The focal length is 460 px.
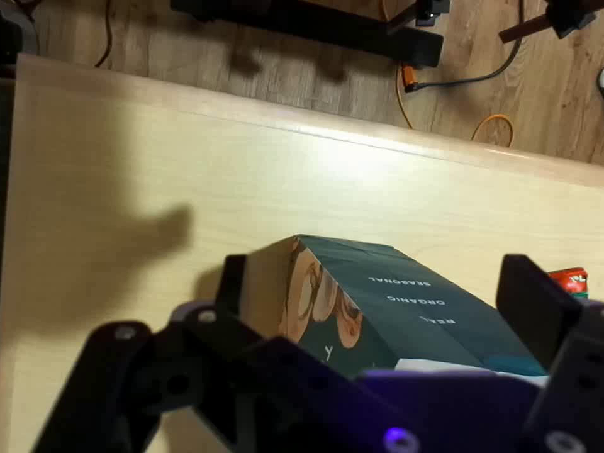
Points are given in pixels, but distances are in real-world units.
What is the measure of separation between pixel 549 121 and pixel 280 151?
1178mm

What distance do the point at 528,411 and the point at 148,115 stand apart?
430 millimetres

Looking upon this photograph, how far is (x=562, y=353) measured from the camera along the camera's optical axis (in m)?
0.095

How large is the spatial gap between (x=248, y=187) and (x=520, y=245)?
0.312 meters

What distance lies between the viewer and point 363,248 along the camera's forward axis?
46.2cm

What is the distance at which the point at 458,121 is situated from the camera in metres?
1.307

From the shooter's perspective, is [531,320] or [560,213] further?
[560,213]

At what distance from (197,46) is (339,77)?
370 millimetres

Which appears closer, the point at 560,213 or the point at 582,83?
the point at 560,213

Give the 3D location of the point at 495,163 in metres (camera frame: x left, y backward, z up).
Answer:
(-0.209, -0.505, 0.068)

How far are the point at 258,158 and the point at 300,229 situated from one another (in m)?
0.085

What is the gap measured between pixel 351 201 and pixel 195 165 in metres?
0.164

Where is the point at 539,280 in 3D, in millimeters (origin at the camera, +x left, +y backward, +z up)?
(-70, -138, -16)

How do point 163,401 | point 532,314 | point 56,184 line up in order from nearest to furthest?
point 163,401
point 532,314
point 56,184

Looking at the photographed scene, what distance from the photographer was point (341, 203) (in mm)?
487

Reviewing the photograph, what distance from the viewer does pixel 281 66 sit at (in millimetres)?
1191

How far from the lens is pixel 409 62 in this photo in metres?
1.223

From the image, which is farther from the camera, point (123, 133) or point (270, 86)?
point (270, 86)

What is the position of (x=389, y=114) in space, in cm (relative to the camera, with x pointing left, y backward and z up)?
(-23.9, -126.7, 30.5)

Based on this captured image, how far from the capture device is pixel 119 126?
1.444ft

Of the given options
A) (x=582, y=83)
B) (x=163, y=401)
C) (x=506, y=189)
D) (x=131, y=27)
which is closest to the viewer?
(x=163, y=401)

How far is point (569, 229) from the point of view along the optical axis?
21.03 inches

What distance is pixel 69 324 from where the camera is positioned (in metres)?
0.463
